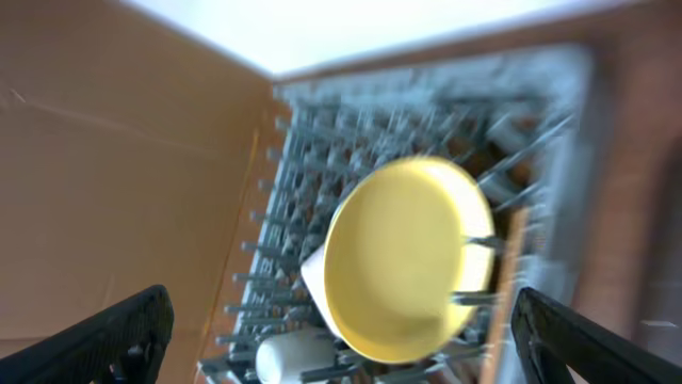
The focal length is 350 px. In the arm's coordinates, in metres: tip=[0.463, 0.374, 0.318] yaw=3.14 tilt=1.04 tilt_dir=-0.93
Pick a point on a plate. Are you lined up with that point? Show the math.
Plate: at (410, 256)
Where the gripper would land if it went straight down: (597, 313)
Gap right in the image ≈ -0.165 m
Gap up in the image ≈ 0.063 m
Image right, in the arm's axes = (cos(yaw), sin(yaw)) = (cos(3.14), sin(3.14)) = (-1.000, 0.002)
Image up, in the arm's axes = (-sin(yaw), cos(yaw)) = (-0.002, -1.000)
Move = gap right × image right + gap up × image up = -0.165 × (-1.000, 0.002) + 0.063 × (-0.002, -1.000) = (0.165, -0.063) m
Goal = tip + move = (0.463, 0.374) + (0.165, -0.063) = (0.628, 0.311) m
Length of the move = √(0.165² + (-0.063)²) = 0.177 m
Lined up (within 0.02 m)? 0.177 ≥ 0.02, so no
